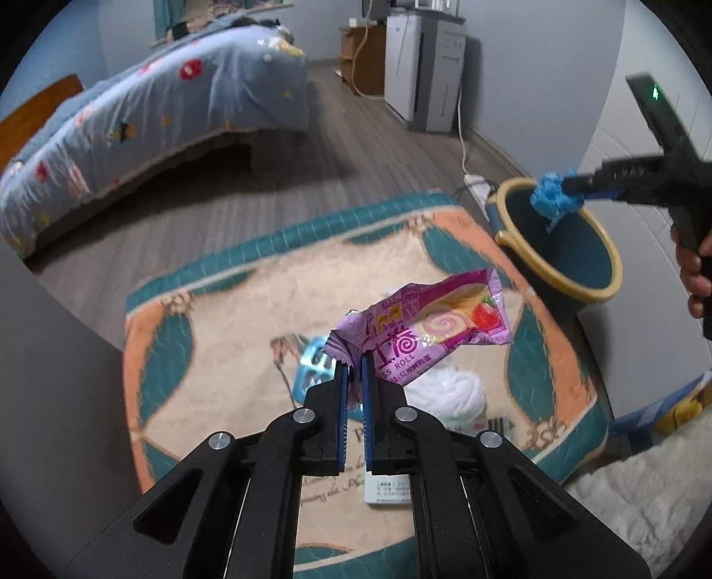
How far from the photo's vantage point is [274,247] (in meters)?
0.325

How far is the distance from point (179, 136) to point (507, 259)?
930 mm

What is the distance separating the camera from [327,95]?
4.663 ft

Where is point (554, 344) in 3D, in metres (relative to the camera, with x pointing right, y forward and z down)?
(0.227, 0.251, 0.058)

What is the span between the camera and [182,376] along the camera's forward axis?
0.245m

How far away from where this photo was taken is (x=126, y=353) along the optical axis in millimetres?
245

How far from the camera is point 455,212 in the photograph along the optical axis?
364 millimetres

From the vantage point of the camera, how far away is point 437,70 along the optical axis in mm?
815

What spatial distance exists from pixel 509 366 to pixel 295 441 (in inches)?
9.91

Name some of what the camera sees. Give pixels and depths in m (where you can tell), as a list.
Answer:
- blue quilt [146, 120]
- small white card [388, 489]: 0.177 m
- patterned rug [214, 320]: 0.282 m
- pink swiss-roll wrapper [438, 320]: 0.132 m
- white wad [448, 391]: 0.226 m
- white fluffy cloth [641, 499]

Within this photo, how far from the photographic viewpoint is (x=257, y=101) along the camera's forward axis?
0.604 metres

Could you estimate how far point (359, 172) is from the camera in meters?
0.850

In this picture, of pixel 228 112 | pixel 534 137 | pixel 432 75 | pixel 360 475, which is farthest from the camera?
pixel 432 75

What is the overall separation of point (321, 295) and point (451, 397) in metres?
0.173

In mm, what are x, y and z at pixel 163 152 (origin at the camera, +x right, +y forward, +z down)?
(-634, 641, -465)

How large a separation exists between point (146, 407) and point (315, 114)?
143.7cm

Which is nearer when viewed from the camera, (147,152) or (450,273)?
(450,273)

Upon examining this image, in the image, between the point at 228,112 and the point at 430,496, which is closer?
the point at 430,496
